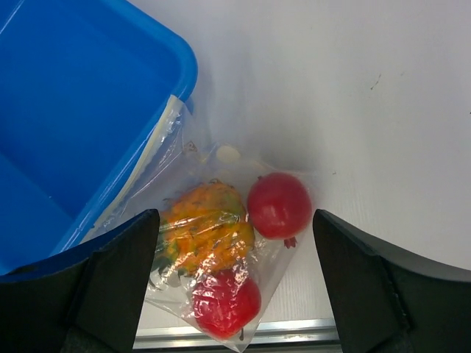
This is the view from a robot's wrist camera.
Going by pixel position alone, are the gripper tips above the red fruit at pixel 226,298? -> yes
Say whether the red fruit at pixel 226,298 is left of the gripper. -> yes
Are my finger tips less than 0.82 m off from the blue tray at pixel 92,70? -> yes
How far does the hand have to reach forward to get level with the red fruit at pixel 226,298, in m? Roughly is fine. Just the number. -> 0.02
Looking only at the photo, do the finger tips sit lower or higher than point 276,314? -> higher
